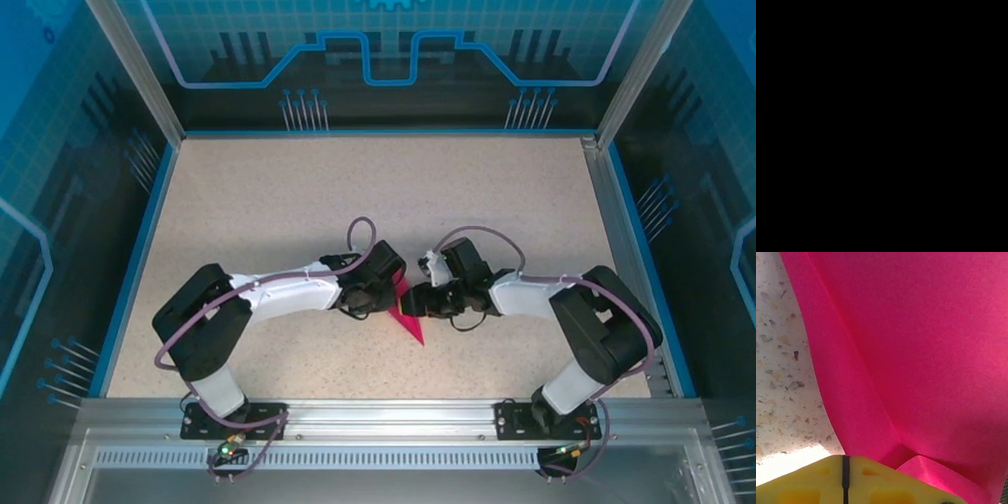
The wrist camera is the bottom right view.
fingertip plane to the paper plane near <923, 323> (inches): 1.2
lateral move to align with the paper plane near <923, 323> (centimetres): right by 2.7
